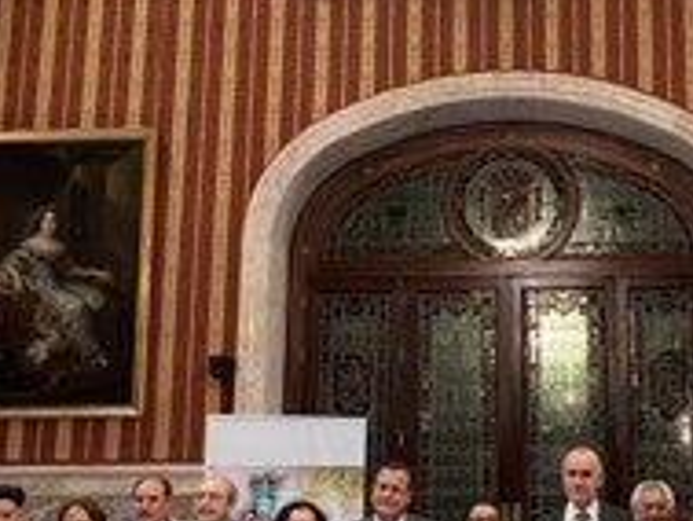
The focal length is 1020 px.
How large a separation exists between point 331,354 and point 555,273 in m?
1.77

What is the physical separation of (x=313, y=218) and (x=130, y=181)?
131 centimetres

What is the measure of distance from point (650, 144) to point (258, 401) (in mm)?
3404

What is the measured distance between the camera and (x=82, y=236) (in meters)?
7.62

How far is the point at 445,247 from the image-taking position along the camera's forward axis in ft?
25.6

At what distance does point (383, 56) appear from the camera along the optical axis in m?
7.60

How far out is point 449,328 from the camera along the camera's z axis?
7615 mm

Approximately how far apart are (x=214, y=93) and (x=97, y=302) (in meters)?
1.70

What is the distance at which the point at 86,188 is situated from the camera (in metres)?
7.69

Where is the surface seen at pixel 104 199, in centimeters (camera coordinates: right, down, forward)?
(-162, -41, 765)

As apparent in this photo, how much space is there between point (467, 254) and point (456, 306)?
403 millimetres

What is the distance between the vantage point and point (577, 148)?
7682 millimetres

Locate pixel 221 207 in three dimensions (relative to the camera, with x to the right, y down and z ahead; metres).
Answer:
(-0.82, -0.36, 7.56)

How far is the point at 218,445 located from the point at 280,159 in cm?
219

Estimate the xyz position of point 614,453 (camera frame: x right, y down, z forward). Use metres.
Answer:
(1.92, 1.38, 7.07)

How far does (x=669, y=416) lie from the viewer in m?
7.08

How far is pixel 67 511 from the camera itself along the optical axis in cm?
468

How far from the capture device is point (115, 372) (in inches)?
290
